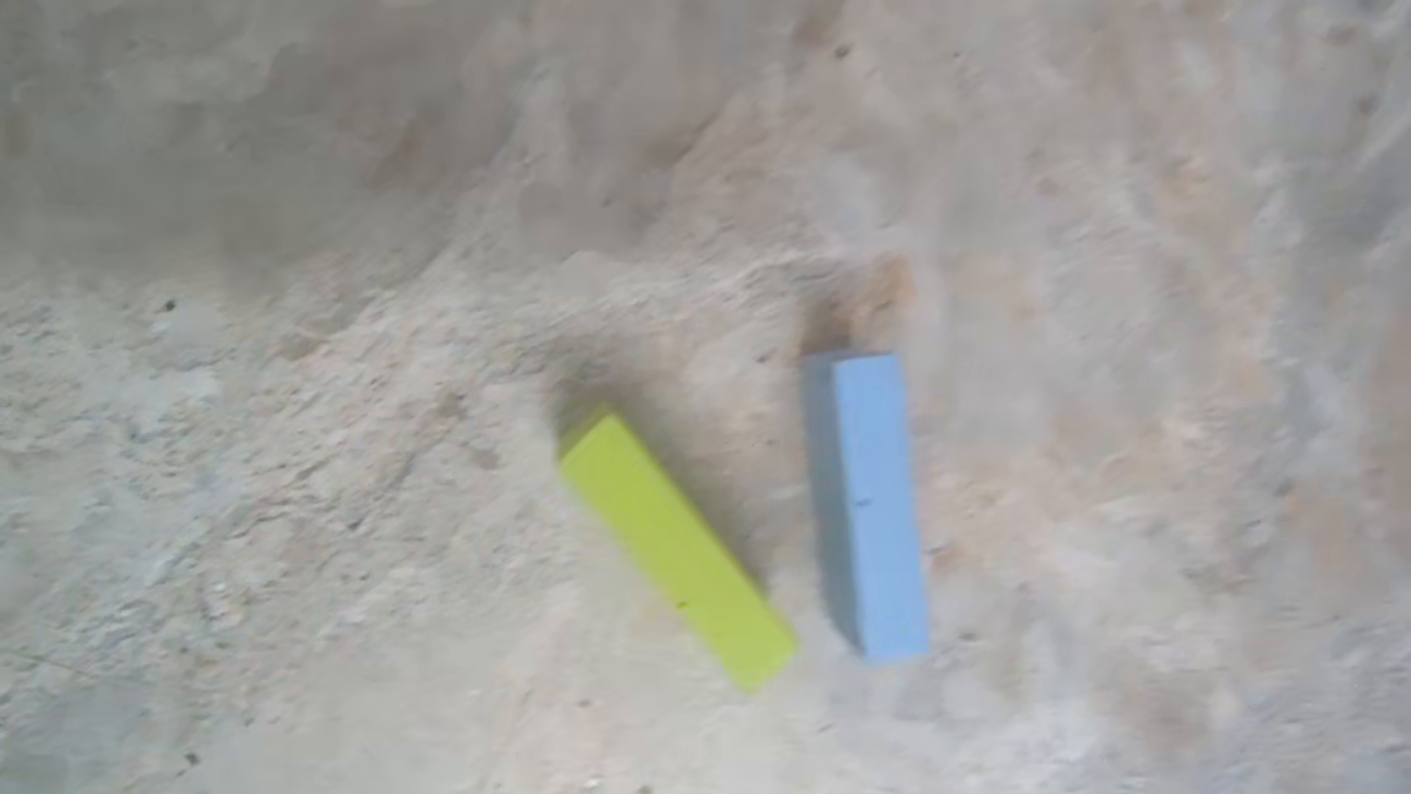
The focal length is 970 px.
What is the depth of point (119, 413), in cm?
20.5
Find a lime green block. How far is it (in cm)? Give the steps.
Pixel: (677, 553)
Edge pixels: (579, 431), (775, 673)
Apparent span = √((775 - 579)² + (673 - 431)²) = 311 px
Physical span ≈ 6.1 cm
Depth = focal length · physical span / apparent span = 970 · 6.1 / 311 = 19.0 cm
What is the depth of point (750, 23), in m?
0.23
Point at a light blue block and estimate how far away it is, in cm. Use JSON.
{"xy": [867, 505], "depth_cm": 20.2}
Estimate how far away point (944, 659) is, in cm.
23.7
